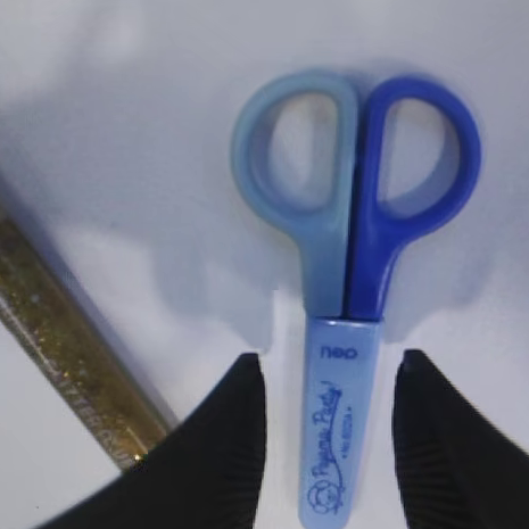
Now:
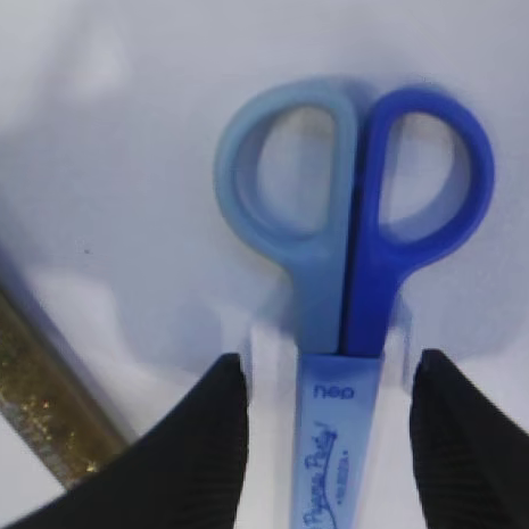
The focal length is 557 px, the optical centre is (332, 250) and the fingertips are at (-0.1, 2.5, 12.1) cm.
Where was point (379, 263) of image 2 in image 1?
[378, 235]
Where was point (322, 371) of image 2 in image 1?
[328, 334]
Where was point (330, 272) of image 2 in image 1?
[334, 244]
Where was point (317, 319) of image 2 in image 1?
[323, 285]
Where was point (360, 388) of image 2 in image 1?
[362, 349]
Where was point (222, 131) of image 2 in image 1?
[237, 115]
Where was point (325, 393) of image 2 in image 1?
[330, 353]
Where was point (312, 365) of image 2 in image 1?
[318, 329]
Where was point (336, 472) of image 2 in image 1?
[341, 427]
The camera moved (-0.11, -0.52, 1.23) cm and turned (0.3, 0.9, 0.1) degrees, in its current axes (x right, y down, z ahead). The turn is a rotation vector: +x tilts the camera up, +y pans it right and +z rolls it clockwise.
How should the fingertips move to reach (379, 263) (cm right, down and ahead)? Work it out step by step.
In image 1: (378, 235)
Lens distortion: small
Corrected for the turn = (378, 235) rotated by (-0.3, -0.9, -0.1) degrees = (369, 238)
Shift in y = 238 - 263 = -25 px
Pixels from centre = 238 - 250 = -12 px
Depth = (focal length * move down - pixels from centre * move ahead) / shift = (557 * (-0.52) - (-12) * 1.23) / (-25) = (-289.64 - (-14.76)) / (-25) = -274.88 / (-25) = 11.0 cm
Right of the camera = (x - centre x) * depth / focal length = (379 - 332) * 11.0 / 557 = 0.9 cm
Down from the camera = (y - centre y) * depth / focal length = (263 - 250) * 11.0 / 557 = 0.3 cm
From the fingertips = (right, down, depth) - fingertips = (0.9, 0.3, 11.0) - (-0.1, 2.5, 12.1) = (1.0, -2.2, -1.1) cm
Between the fingers? no
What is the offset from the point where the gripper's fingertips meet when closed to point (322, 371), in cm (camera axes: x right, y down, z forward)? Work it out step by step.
In image 1: (328, 334)
Lens distortion: small
Corrected for the turn = (328, 334) rotated by (-0.3, -0.9, -0.1) degrees = (319, 337)
Shift in y = 337 - 371 = -34 px
Pixels from centre = 337 - 250 = 87 px
Depth = (focal length * move down - pixels from centre * move ahead) / shift = (557 * (-0.52) - 87 * 1.23) / (-34) = (-289.64 - 107.01) / (-34) = -396.65 / (-34) = 11.7 cm
Right of the camera = (x - centre x) * depth / focal length = (322 - 332) * 11.7 / 557 = -0.2 cm
Down from the camera = (y - centre y) * depth / focal length = (371 - 250) * 11.7 / 557 = 2.5 cm
From the fingertips = (right, down, depth) - fingertips = (-0.2, 2.5, 11.7) - (-0.1, 2.5, 12.1) = (-0.1, 0.0, -0.4) cm
Between the fingers? yes
